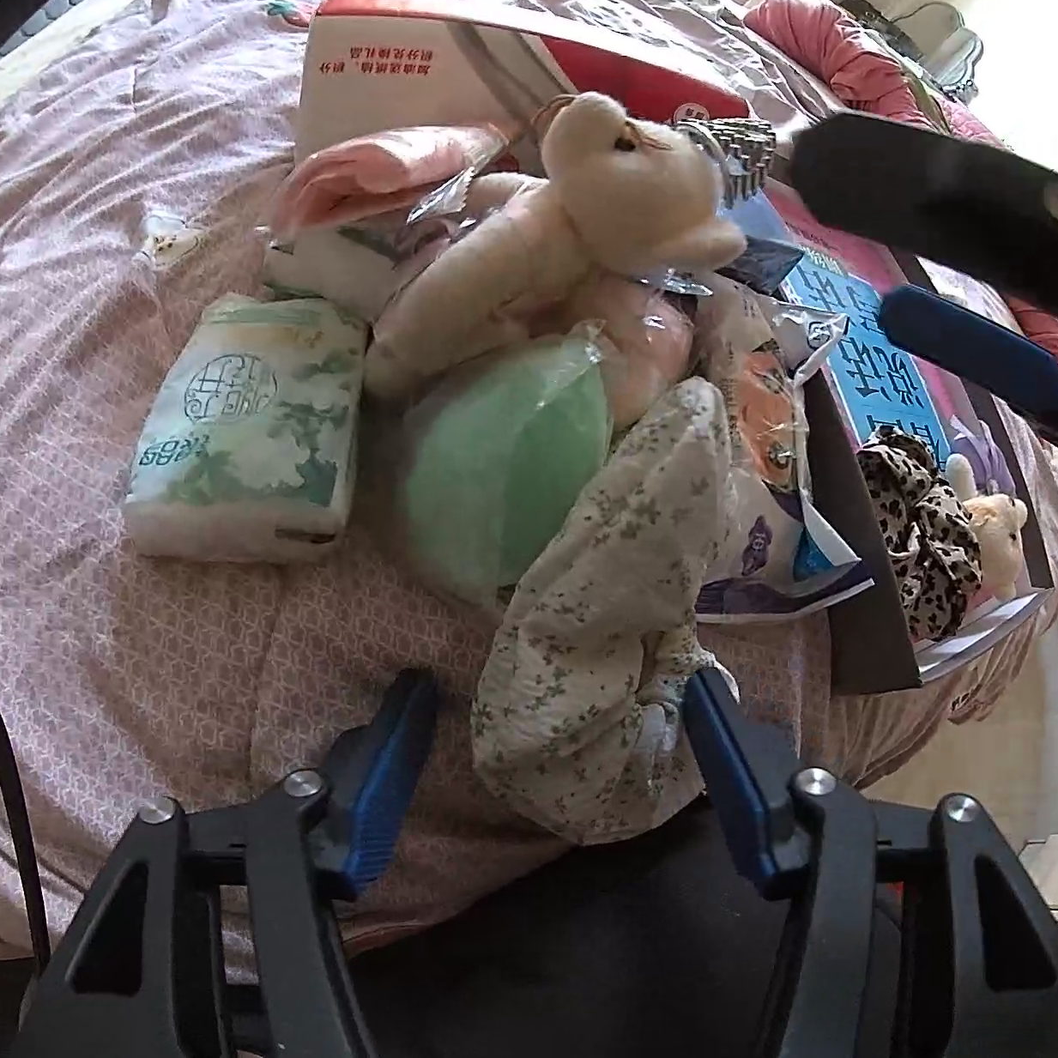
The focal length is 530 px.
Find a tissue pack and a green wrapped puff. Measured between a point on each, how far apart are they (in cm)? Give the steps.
Tissue pack: pixel (252, 431), depth ≈ 10.0 cm
Green wrapped puff: pixel (500, 467), depth ≈ 9.9 cm
Gap in the image plane ≈ 5.8 cm
Depth gap = 10.0 − 9.9 = 0.1 cm
Total distance = √(gap in the image plane² + depth gap²) = √(5.8² + 0.1²) = 5.8 cm
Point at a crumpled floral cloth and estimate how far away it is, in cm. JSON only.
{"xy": [596, 630], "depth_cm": 9.6}
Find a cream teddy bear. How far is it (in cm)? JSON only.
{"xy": [620, 183], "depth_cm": 8.5}
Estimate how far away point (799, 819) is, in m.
0.070
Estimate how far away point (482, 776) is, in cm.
10.4
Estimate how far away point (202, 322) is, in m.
0.111
